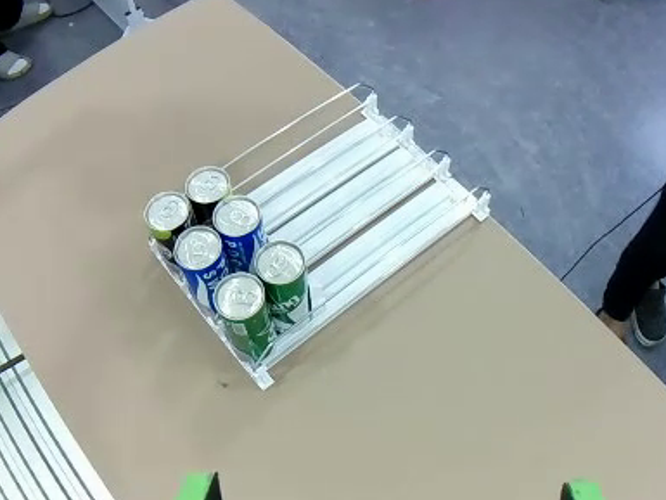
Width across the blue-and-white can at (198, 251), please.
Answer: Maybe 4.5 centimeters.
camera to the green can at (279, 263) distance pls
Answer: About 62.2 centimeters from the camera.
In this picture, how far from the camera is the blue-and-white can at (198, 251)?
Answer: It's about 62.2 centimeters away.
